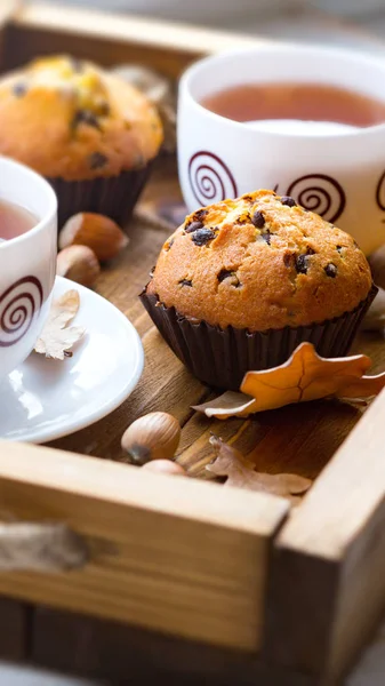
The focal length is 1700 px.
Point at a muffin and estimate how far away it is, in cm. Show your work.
Pixel: (257, 286)
Endpoints: (145, 306), (369, 268)
Apparent span = √((369 - 145)² + (306 - 268)²) = 227 px
Physical span ≈ 6.9 cm
Depth = focal length × physical span / apparent span = 1700 × 6.9 / 227 = 51.7 cm
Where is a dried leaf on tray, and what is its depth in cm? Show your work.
Pixel: (251, 477)
Endpoints: (215, 459), (302, 494)
Apparent span = √((302 - 215)² + (494 - 459)²) = 94 px
Physical span ≈ 2.7 cm
Depth = focal length × physical span / apparent span = 1700 × 2.7 / 94 = 48.8 cm
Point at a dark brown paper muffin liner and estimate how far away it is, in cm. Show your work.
Pixel: (246, 345)
Endpoints: (168, 343), (353, 336)
Apparent span = √((353 - 168)² + (343 - 336)²) = 185 px
Physical span ≈ 5.7 cm
Depth = focal length × physical span / apparent span = 1700 × 5.7 / 185 = 52.4 cm
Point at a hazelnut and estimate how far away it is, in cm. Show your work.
Pixel: (94, 234)
Endpoints: (63, 226), (127, 242)
Apparent span = √((127 - 63)² + (242 - 226)²) = 66 px
Physical span ≈ 2.4 cm
Depth = focal length × physical span / apparent span = 1700 × 2.4 / 66 = 61.8 cm
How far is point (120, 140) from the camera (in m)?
0.63
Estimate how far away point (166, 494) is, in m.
0.43
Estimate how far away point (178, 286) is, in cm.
52.4
